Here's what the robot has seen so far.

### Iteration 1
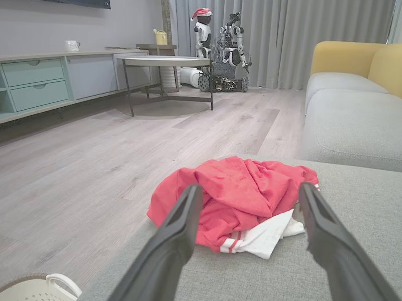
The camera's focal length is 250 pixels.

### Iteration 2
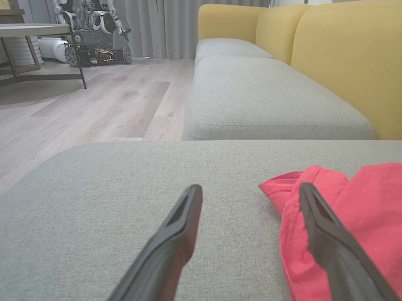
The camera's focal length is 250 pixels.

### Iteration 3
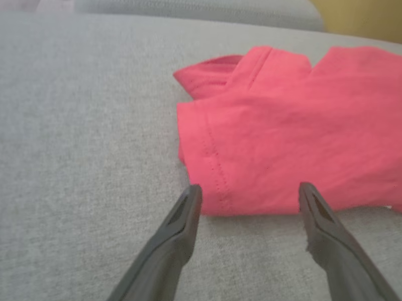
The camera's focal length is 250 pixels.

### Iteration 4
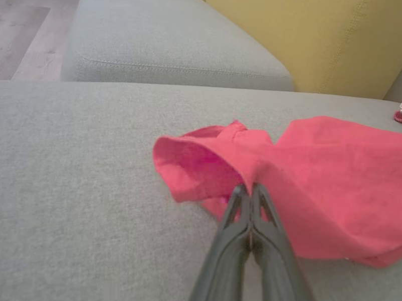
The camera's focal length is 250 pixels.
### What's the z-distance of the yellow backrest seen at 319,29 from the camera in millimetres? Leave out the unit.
641

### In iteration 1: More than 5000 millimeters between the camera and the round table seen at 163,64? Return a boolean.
False

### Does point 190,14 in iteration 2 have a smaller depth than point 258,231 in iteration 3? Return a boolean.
False

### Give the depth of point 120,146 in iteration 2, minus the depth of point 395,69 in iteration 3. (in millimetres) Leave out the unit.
321

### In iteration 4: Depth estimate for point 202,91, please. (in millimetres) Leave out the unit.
392

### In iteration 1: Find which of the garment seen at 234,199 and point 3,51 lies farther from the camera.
point 3,51

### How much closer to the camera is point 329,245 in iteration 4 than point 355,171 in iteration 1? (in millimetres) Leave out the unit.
310

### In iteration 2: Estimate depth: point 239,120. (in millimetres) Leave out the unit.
661

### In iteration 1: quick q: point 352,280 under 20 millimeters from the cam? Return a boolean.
False

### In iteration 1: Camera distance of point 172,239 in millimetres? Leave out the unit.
77

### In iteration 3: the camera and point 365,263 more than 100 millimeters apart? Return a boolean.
False

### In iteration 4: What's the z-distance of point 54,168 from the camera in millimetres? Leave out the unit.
222

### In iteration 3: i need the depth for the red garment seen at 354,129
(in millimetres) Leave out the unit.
137

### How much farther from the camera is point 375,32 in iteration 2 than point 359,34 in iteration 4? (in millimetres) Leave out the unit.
159

